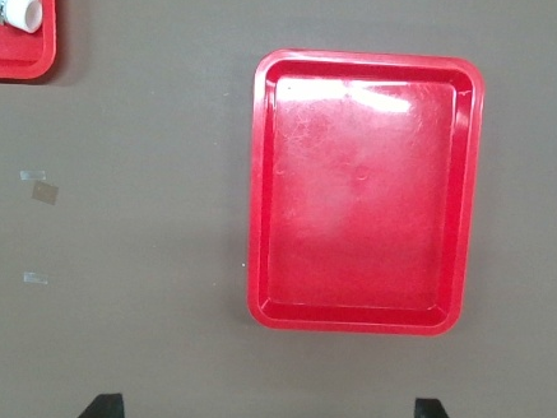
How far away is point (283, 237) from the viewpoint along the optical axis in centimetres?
61.7

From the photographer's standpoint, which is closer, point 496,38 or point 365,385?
point 496,38

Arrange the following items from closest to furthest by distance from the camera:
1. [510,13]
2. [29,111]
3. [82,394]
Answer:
[510,13] → [29,111] → [82,394]

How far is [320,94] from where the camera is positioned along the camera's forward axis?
59.2 cm

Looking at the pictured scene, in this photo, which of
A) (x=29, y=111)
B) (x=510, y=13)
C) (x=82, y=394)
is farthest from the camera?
(x=82, y=394)

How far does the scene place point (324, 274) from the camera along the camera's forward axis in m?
0.620

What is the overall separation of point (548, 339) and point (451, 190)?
24.4 cm

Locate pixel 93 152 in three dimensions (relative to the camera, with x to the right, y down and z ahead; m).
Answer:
(-0.224, -0.069, 0.617)

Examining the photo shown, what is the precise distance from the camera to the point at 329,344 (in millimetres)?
635

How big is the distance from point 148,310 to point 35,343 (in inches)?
6.21

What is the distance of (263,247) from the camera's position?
59.9cm

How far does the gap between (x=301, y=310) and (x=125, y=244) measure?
0.776ft

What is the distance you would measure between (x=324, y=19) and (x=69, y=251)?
16.67 inches

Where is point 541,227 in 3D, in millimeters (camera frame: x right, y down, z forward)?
(331, 23, 601)

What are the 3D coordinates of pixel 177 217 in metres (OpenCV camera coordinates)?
(-0.124, 0.011, 0.622)

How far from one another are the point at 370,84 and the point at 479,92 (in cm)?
12.5

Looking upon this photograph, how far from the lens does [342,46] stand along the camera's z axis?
0.585 m

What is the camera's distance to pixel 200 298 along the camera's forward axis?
0.635m

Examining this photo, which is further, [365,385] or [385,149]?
[365,385]

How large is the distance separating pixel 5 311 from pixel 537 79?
72.6 cm

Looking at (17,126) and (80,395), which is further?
(80,395)

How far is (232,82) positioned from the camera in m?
0.597

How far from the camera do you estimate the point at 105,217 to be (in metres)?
0.627
